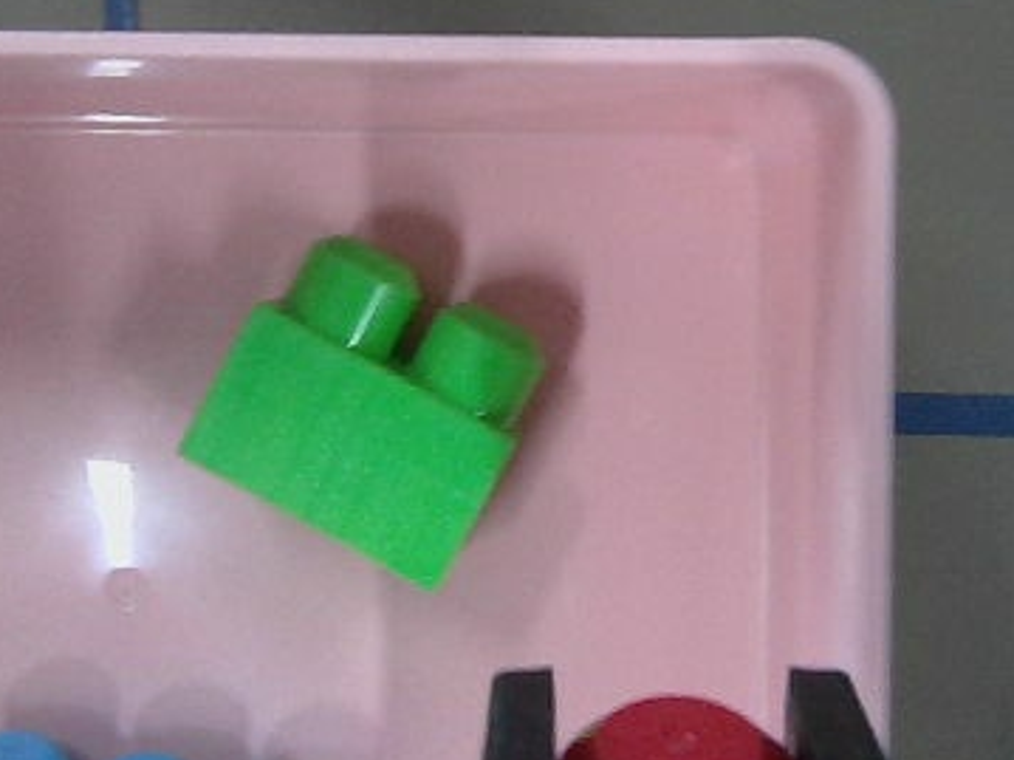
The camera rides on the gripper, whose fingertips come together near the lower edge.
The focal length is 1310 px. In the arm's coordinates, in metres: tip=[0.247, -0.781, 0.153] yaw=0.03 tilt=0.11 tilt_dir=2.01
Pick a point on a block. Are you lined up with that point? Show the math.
Block: pixel (382, 447)
Where the gripper would land: (670, 752)
Error right in the picture: about -0.058 m
Error up in the picture: about 0.022 m
Picture right, in the arm's axes = (cos(yaw), sin(yaw)) = (cos(0.03), sin(0.03)) = (1.000, 0.030)
Picture up, in the arm's axes = (-sin(yaw), cos(yaw)) = (-0.030, 1.000)
Move = error right * picture right + error up * picture up = -0.058 * (1.000, 0.030) + 0.022 * (-0.030, 1.000) = (-0.059, 0.020) m
New position = tip + move = (0.247, -0.781) + (-0.059, 0.020) = (0.188, -0.761) m
Distance to move = sqrt((-0.059)^2 + 0.020^2) = 0.062 m
Lined up (within 0.02 m)? 0.062 >= 0.02, so no
